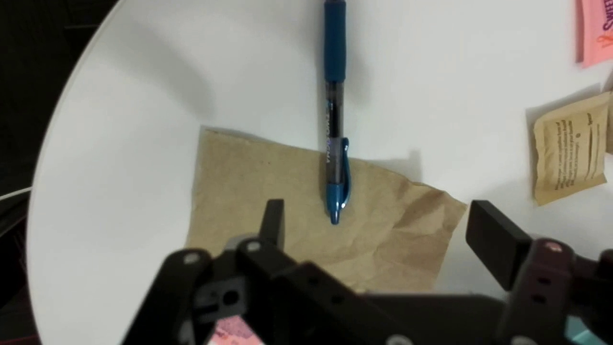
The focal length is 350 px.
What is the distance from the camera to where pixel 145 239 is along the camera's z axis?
21.6 centimetres

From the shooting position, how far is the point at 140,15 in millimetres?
173

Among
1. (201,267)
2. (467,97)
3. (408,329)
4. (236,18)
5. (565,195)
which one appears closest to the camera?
(408,329)

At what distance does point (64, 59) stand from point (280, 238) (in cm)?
92.1

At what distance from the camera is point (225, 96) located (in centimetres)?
19.2

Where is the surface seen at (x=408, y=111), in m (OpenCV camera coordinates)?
(0.058, -0.036, 0.206)

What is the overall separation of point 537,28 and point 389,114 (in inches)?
3.71

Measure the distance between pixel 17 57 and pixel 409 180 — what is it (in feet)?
3.168

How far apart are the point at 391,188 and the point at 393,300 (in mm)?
128

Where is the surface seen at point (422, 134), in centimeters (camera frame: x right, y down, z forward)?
(6.9, -2.4, 21.2)

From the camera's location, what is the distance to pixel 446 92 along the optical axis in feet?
0.672

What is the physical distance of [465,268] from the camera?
0.822 feet

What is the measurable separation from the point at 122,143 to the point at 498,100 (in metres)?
0.218

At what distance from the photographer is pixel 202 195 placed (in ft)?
0.687

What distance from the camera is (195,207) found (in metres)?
0.211

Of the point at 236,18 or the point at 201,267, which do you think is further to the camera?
the point at 236,18

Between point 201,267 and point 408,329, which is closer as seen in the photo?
point 408,329

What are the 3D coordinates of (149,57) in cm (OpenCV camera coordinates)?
(-8.2, -6.0, 18.0)

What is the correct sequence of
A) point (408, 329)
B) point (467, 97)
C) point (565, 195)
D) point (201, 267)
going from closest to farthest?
point (408, 329) → point (201, 267) → point (467, 97) → point (565, 195)

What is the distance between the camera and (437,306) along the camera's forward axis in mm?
91

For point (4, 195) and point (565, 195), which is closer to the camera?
point (565, 195)

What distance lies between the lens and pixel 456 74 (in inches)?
7.94

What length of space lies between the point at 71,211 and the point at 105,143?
0.157ft
